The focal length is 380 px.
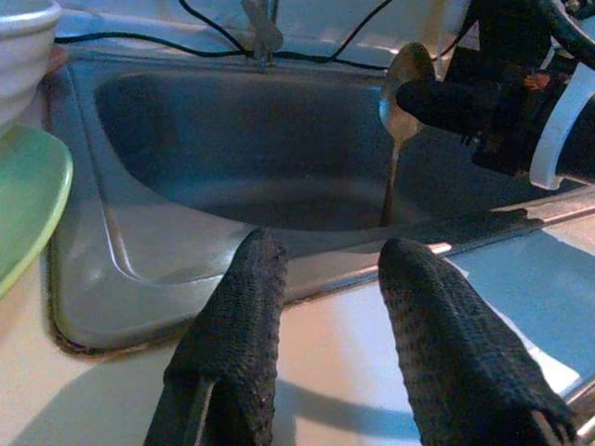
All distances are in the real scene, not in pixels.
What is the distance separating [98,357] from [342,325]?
81 millimetres

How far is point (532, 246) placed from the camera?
0.220 m

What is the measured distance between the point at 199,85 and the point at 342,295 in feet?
1.318

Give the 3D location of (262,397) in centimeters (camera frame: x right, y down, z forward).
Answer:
(-0.6, 2.9, 6.2)

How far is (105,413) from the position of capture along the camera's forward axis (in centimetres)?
9.9

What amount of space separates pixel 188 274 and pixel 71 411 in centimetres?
5.9

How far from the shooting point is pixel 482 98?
0.220m

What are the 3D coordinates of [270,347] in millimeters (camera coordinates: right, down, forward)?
(-6, 23, 68)

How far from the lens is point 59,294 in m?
0.124

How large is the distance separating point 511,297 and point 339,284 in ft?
0.282

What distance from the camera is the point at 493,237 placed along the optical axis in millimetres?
214

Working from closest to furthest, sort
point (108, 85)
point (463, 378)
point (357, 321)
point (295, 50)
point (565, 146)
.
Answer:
point (463, 378), point (357, 321), point (565, 146), point (108, 85), point (295, 50)

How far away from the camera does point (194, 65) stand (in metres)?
0.474

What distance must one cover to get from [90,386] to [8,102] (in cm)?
9.8

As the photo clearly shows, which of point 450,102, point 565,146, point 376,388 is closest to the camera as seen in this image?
point 376,388

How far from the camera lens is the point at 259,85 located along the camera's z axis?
51.2cm

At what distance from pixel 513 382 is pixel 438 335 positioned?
0.014 m

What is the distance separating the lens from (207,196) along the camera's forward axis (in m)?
0.532

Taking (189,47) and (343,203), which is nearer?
(189,47)

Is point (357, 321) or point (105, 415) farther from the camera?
point (357, 321)

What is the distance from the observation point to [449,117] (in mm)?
245

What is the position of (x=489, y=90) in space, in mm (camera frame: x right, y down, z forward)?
(111, -78, 217)

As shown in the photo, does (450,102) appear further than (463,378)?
Yes
